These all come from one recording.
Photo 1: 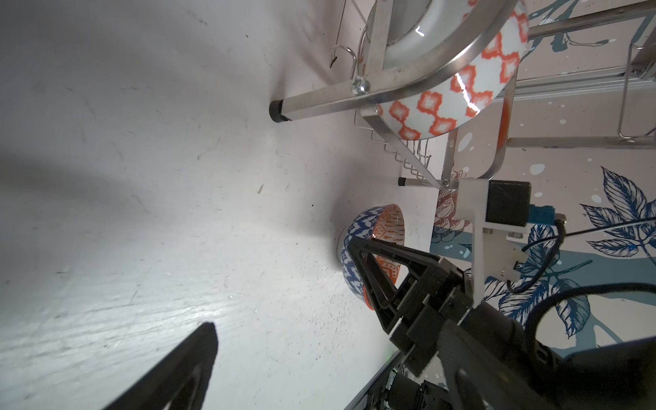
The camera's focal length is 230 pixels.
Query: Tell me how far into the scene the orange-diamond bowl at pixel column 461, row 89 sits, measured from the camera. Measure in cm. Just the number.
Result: 13.9
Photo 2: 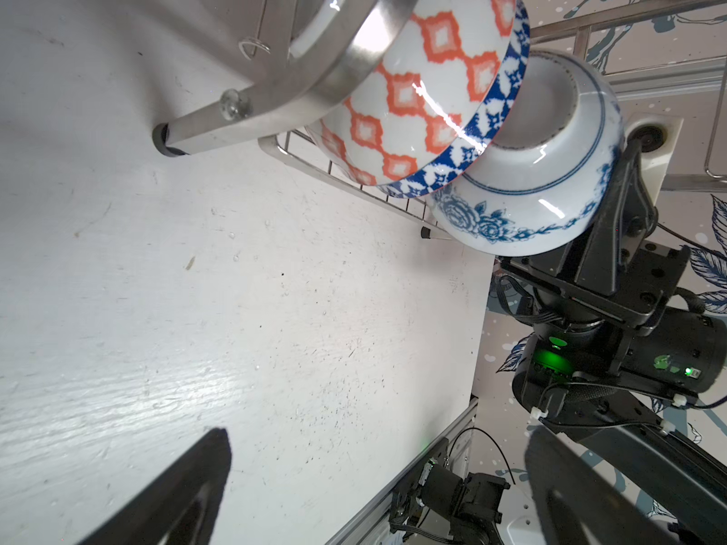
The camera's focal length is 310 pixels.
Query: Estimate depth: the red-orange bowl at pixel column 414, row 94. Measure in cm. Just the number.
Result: 11.3
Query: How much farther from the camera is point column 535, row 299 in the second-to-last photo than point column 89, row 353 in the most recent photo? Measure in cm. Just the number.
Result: 46.0
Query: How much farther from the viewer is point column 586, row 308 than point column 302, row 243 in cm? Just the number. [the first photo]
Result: 33.0
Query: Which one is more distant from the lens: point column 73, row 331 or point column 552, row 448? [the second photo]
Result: point column 73, row 331
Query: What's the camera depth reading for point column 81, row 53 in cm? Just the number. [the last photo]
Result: 13.7
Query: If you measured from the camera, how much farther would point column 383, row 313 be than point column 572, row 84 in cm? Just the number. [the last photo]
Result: 22.9
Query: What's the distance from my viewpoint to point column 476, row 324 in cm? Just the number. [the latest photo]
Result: 68.1
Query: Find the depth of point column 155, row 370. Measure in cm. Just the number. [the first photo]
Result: 6.8
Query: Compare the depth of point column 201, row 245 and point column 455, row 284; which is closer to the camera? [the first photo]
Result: point column 201, row 245
